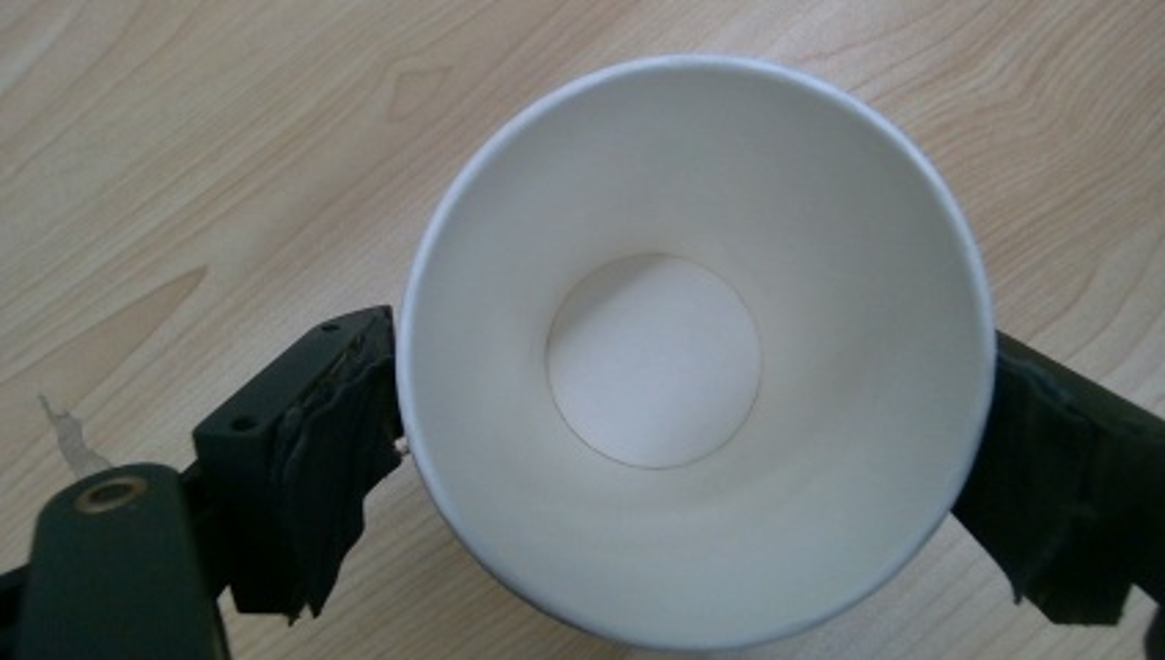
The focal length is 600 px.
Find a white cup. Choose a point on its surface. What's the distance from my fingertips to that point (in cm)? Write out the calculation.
Where the fingertips would meet: pixel (633, 369), depth ≈ 11.4 cm
White cup: pixel (696, 328), depth ≈ 15.0 cm
Ahead = object depth − fingertip depth = 15.0 − 11.4 = 3.6 cm
Right of the fingertips ≈ 1.9 cm
Down from the fingertips ≈ -0.8 cm
Distance = √(ahead² + right² + down²) = √(3.6² + 1.9² + (-0.8)²) = 4.1 cm
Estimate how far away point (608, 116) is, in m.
0.076
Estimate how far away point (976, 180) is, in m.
0.159
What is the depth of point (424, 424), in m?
0.067
